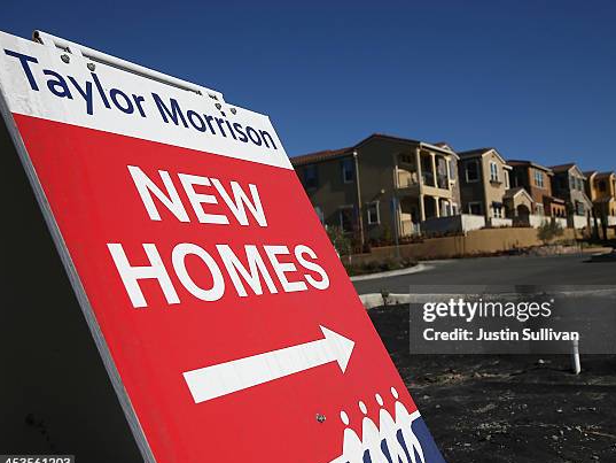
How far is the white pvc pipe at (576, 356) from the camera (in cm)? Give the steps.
Edges: (575, 338), (577, 374)
Actual size ≈ 37.0 cm
Size in pixels = √((577 − 575)² + (374 − 338)²) = 36 px
Focal length ≈ 580 px
Distance from the camera = focal length × actual size ÷ size in pixels = 580 × 37.0 ÷ 36 = 596.1 cm
